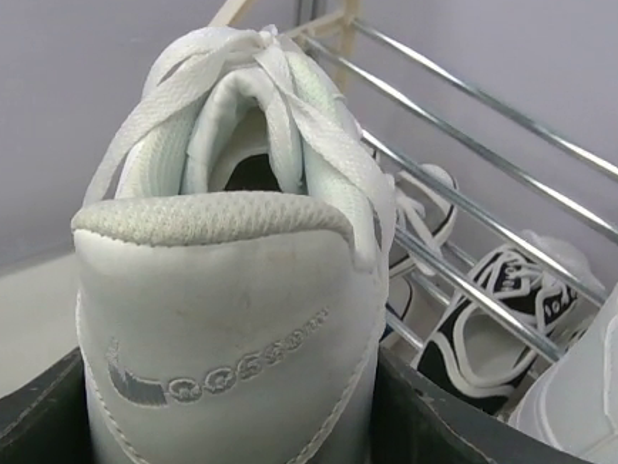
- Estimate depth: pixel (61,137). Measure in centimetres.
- Roughly 69.9 cm from the viewpoint.
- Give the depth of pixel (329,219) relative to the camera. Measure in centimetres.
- The camera is 8.8 cm from pixel (329,219).
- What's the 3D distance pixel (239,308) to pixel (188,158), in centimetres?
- Close to 4.3 cm.
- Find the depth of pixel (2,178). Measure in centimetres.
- Close to 68.9 cm.
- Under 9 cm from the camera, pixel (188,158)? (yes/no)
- No
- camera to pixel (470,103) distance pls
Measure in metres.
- Close to 0.594 m.
